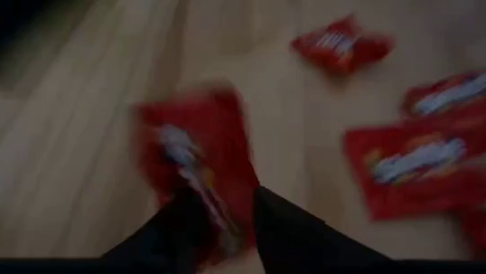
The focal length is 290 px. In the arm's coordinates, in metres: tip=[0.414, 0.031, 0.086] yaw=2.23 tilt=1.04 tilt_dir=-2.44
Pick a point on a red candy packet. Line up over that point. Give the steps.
Red candy packet: at (456, 97)
Where the gripper would land: (229, 202)
Offset right in the picture ≈ 0.180 m
Offset up in the picture ≈ 0.118 m
Picture right, in the arm's axes = (cos(yaw), sin(yaw)) = (cos(2.23), sin(2.23)) = (-0.612, 0.790)
Picture up, in the arm's axes = (-sin(yaw), cos(yaw)) = (-0.790, -0.612)
Move = offset right · picture right + offset up · picture up = 0.180 · (-0.612, 0.790) + 0.118 · (-0.790, -0.612) = (-0.203, 0.070) m
New position = tip + move = (0.414, 0.031) + (-0.203, 0.070) = (0.211, 0.101) m
Distance to move = √((-0.203)² + 0.070²) = 0.215 m
Already lined up (within 0.02 m)? 0.215 ≥ 0.02, so no
